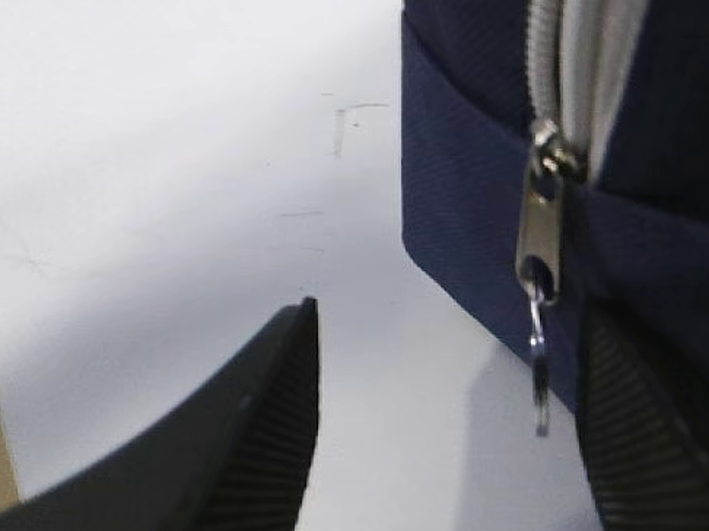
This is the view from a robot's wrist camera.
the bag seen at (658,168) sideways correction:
3 cm to the right
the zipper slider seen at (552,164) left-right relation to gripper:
right
